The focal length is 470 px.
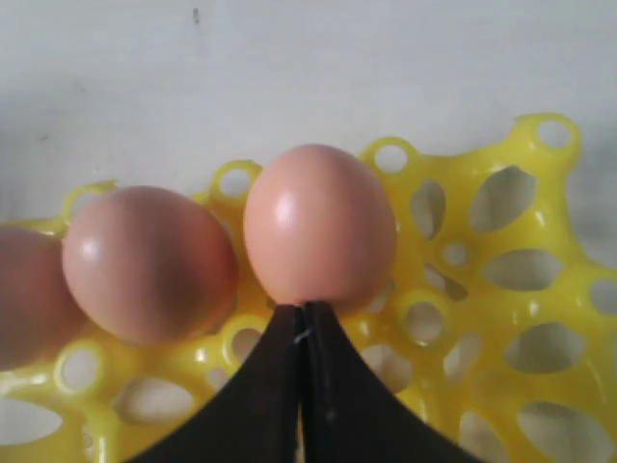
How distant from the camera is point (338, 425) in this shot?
6.8 cm

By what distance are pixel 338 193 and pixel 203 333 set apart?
6.0 cm

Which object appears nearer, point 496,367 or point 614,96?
point 496,367

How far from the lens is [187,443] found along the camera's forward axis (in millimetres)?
62

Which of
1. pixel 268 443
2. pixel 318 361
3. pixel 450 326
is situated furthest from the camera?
pixel 450 326

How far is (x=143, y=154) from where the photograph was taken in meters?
0.20

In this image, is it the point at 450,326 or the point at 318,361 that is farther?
the point at 450,326

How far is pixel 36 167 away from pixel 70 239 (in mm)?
101

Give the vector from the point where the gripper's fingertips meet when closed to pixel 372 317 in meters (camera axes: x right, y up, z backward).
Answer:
(0.021, -0.002, -0.030)

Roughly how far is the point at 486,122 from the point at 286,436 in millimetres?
154

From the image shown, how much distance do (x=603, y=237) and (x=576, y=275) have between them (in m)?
0.03

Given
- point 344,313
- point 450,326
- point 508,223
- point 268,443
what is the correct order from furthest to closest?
point 508,223, point 450,326, point 344,313, point 268,443

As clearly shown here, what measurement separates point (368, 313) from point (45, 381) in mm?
105

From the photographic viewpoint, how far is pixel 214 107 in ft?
0.65

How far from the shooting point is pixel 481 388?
0.15 meters

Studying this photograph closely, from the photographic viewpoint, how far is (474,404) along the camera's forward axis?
6.02 inches

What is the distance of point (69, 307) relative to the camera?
0.14m

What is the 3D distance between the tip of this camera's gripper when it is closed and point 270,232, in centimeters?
2.8

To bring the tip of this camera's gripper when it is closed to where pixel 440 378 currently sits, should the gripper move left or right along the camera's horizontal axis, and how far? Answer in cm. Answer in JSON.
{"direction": "right", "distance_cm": 4.1}

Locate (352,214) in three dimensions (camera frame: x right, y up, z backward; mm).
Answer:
(11, -1, -119)

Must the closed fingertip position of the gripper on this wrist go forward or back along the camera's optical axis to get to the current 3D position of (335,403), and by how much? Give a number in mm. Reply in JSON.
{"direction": "back", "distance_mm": 46}

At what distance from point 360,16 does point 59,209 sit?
148 mm

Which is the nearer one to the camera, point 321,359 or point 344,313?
point 321,359

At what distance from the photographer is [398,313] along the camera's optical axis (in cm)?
15.0

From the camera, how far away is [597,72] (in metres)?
0.18

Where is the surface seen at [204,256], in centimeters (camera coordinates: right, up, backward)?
(-2.8, -1.2, -12.8)

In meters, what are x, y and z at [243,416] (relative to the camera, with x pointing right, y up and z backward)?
(-0.009, -0.030, -0.070)
